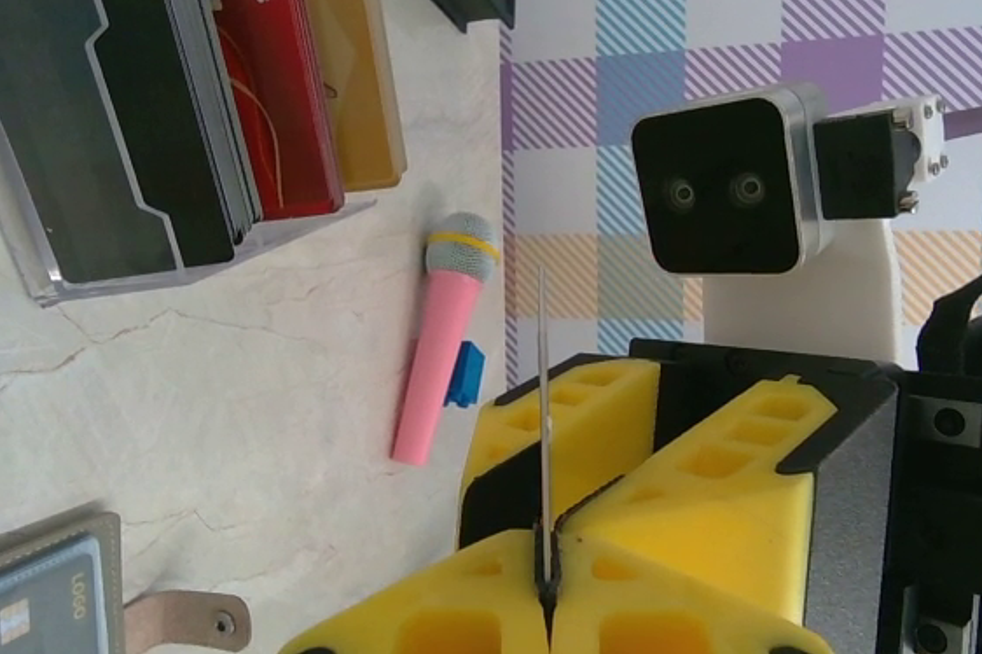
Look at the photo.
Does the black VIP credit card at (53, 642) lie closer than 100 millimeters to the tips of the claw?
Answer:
No
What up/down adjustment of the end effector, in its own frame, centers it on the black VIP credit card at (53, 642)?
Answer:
Down 118 millimeters
